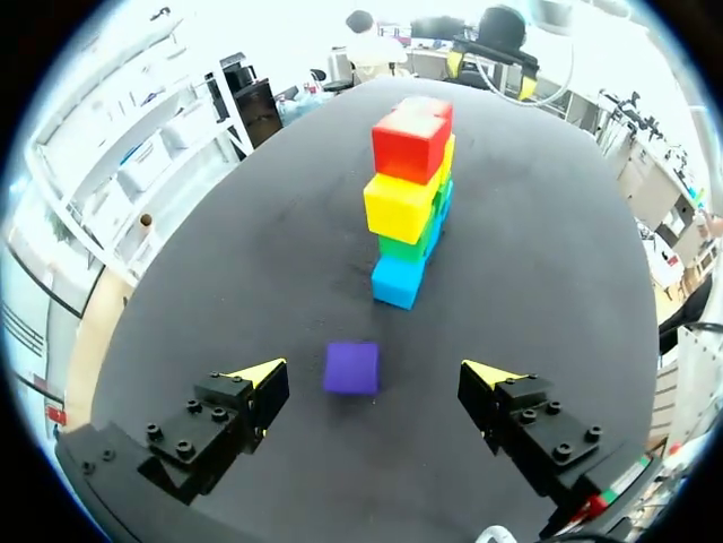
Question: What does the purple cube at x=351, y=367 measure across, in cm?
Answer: 3.2 centimeters, roughly.

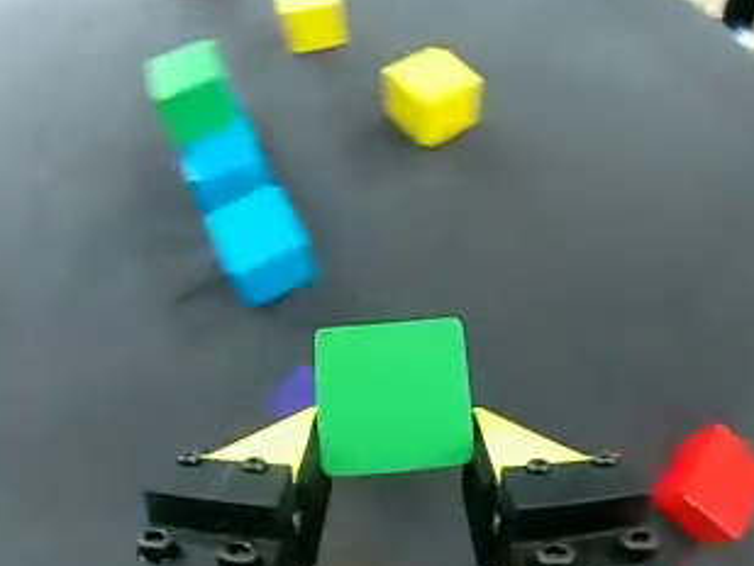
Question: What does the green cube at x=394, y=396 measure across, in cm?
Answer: 3.1 centimeters, roughly.

